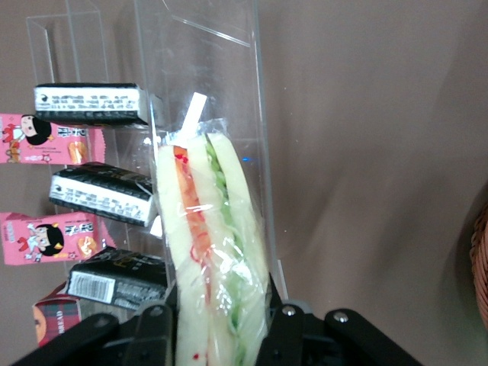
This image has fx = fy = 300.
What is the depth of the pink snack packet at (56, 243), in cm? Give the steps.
Physical span ≈ 4.8 cm
Edges: (56, 215), (57, 261)
Span in the image = sqrt((57 - 56)^2 + (261 - 215)^2) = 46 px
Distance = focal length * physical span / span in the image = 300 * 4.8 / 46 = 31.3 cm
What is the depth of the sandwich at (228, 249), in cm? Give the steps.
Physical span ≈ 4.4 cm
Edges: (171, 256), (263, 246)
Span in the image = sqrt((263 - 171)^2 + (256 - 246)^2) = 93 px
Distance = focal length * physical span / span in the image = 300 * 4.4 / 93 = 14.2 cm
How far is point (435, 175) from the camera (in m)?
0.341
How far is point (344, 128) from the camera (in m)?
0.339
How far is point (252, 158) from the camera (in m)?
0.346
